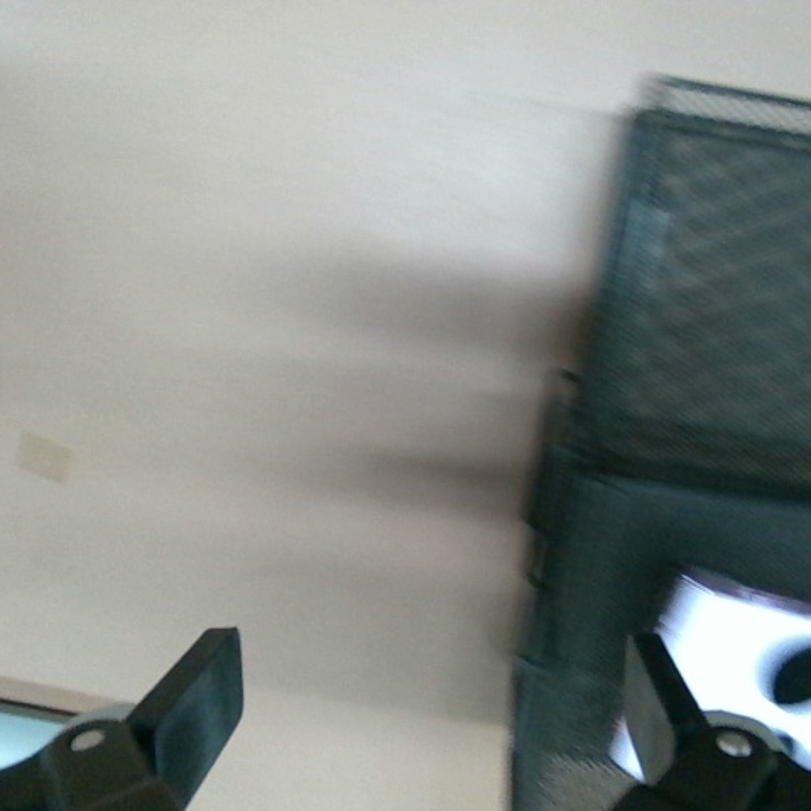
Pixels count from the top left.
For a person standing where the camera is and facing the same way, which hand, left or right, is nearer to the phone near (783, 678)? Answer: right
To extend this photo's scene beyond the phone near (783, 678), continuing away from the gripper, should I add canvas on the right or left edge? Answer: right
